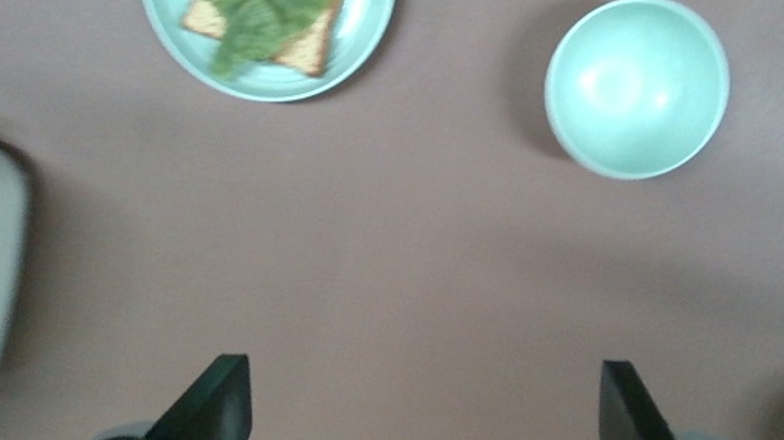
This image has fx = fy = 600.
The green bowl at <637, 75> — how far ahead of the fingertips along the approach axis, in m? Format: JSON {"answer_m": 0.332}
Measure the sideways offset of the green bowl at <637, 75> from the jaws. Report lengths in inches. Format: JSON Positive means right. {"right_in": 6.0}
